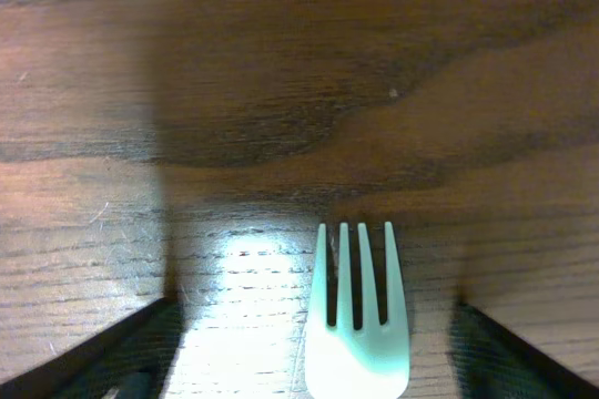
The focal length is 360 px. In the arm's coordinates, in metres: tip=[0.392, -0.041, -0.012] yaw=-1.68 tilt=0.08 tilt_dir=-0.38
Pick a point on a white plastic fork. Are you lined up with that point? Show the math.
White plastic fork: pixel (356, 361)
Where the gripper would land: (312, 330)
Offset right in the picture: about 0.010 m
Offset up in the picture: about -0.002 m
Picture right, in the arm's axes = (cos(yaw), sin(yaw)) = (cos(-1.68), sin(-1.68)) = (-0.109, -0.994)
Picture up, in the arm's axes = (-sin(yaw), cos(yaw)) = (0.994, -0.109)
Move = offset right * picture right + offset up * picture up = 0.010 * (-0.109, -0.994) + (-0.002) * (0.994, -0.109) = (-0.003, -0.010) m
New position = tip + move = (0.392, -0.041) + (-0.003, -0.010) = (0.389, -0.051) m
Distance to move = sqrt((-0.003)^2 + (-0.010)^2) = 0.010 m
Lined up (within 0.02 m)? 0.010 < 0.02, so yes
